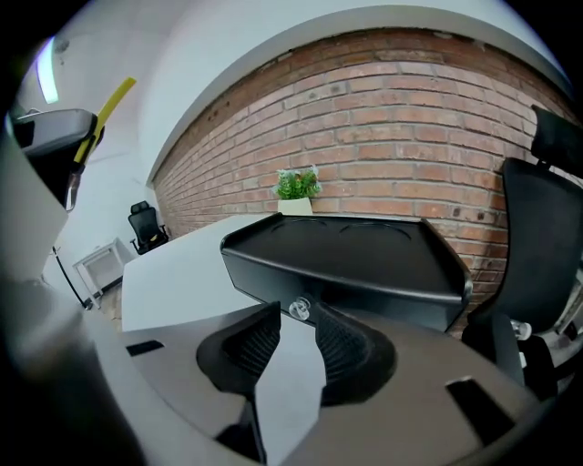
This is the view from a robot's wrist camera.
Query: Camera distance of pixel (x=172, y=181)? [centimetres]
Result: Roughly 120.6 centimetres.
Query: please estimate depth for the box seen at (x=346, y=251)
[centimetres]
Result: Depth: 12.7 centimetres.
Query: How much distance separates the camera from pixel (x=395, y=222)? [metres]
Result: Its depth is about 0.168 metres.
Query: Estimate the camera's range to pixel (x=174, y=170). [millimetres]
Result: I'd say 1101 millimetres.
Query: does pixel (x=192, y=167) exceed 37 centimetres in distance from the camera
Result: Yes.
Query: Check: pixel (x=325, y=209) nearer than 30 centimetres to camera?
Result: No.
